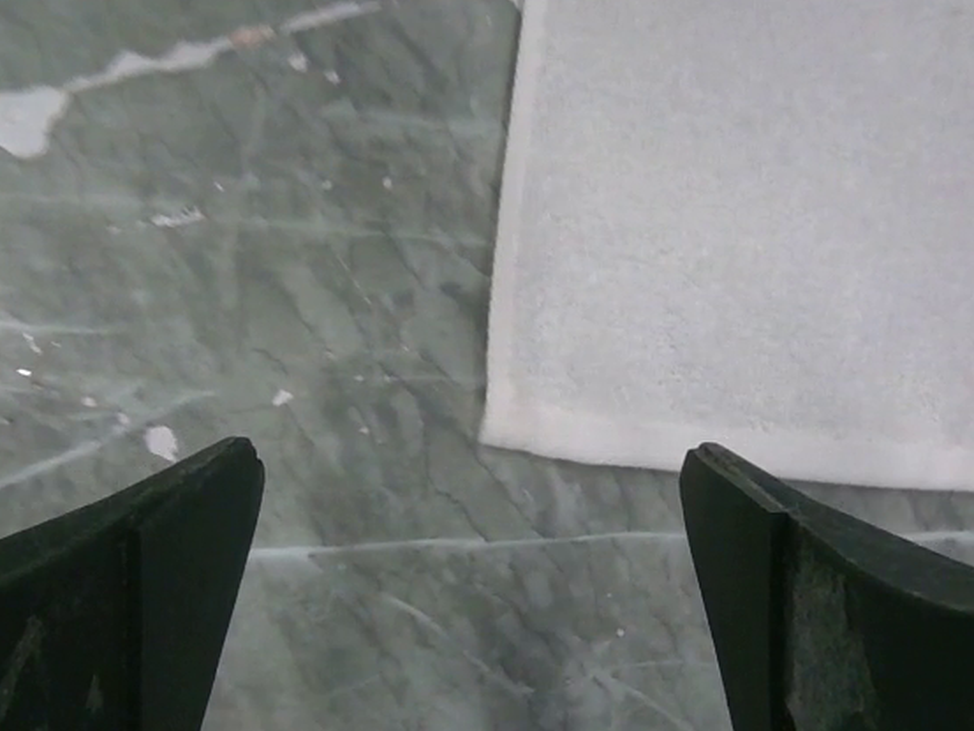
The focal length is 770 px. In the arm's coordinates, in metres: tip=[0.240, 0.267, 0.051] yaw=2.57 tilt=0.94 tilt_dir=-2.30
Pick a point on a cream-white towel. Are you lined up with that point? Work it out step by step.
Cream-white towel: at (865, 252)
Going straight down, the gripper lands at: (439, 448)
Offset right in the picture ~ 0.121 m
Offset up in the picture ~ 0.054 m
Picture right, in the arm's axes = (cos(yaw), sin(yaw)) = (cos(2.57), sin(2.57)) = (-0.841, 0.541)
Picture up, in the arm's axes = (-sin(yaw), cos(yaw)) = (-0.541, -0.841)
Move = offset right * picture right + offset up * picture up = 0.121 * (-0.841, 0.541) + 0.054 * (-0.541, -0.841) = (-0.131, 0.020) m
New position = tip + move = (0.240, 0.267) + (-0.131, 0.020) = (0.109, 0.287) m
Distance to move = sqrt((-0.131)**2 + 0.020**2) = 0.133 m
Lined up (within 0.02 m)? 0.133 >= 0.02, so no
